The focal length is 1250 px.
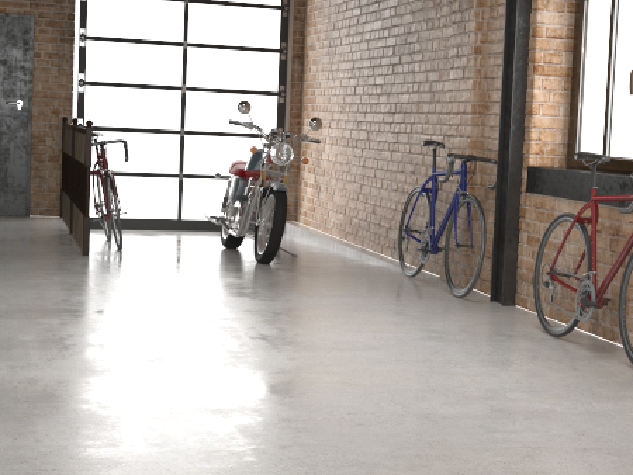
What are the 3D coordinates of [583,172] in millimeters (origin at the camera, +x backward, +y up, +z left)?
(-7133, 381, -1548)

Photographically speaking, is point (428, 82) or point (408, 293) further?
point (428, 82)

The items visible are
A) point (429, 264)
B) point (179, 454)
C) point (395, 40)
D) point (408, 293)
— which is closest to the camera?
point (179, 454)

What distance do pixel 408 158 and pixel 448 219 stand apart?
5.37 ft

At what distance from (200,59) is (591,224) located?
7916 millimetres

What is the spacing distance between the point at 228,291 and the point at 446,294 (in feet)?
4.84

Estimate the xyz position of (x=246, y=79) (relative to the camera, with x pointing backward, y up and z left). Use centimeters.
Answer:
(-1387, 175, 76)

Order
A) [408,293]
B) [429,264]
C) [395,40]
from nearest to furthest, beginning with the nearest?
[408,293]
[429,264]
[395,40]

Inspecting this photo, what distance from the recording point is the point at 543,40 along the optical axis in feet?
25.5

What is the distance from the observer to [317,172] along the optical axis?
13.2 metres

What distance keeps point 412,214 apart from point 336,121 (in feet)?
8.55

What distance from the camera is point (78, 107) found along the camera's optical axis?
1347 centimetres

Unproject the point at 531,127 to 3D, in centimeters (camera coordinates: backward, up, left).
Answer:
(-783, 70, -136)

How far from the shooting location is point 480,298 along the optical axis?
8.32 meters

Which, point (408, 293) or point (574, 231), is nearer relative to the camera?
point (574, 231)

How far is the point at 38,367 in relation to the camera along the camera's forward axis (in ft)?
18.4

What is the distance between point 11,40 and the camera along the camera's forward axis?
43.3 ft

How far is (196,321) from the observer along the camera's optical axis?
7.00 m

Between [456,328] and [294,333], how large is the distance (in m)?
0.98

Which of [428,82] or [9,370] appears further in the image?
[428,82]

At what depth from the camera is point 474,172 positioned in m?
8.75

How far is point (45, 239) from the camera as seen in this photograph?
1112 centimetres

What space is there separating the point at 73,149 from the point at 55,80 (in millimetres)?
1983
